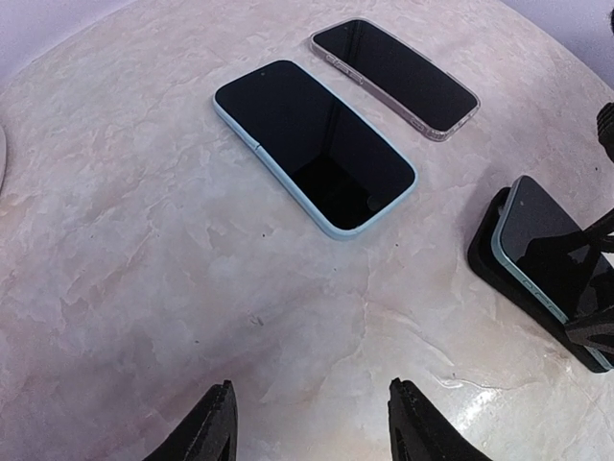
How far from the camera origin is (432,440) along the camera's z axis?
61mm

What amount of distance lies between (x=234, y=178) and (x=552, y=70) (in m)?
0.399

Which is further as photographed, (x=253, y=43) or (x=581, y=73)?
(x=581, y=73)

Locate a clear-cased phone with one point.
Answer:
(395, 72)

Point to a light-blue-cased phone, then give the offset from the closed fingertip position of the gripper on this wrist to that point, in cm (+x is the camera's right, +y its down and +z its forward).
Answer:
[317, 144], offset (0.5, -10.7, 12.2)

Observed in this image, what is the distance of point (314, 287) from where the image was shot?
0.617 feet

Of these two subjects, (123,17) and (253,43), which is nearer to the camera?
(253,43)

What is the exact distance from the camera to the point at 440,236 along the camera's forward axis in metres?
0.205

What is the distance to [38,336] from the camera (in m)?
0.162

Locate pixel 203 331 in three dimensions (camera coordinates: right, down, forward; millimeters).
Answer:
(-57, 55, 174)

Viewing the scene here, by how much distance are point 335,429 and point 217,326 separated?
84 millimetres

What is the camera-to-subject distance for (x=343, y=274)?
0.630 feet

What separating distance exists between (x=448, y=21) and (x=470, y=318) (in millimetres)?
340

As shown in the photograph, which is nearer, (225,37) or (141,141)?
(141,141)

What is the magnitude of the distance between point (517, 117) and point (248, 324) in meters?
0.288

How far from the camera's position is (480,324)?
0.599ft

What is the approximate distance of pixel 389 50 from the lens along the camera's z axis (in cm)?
26.9

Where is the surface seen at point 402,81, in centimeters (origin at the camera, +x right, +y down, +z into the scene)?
(7.7, -12.3, 25.2)

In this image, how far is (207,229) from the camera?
0.199 meters
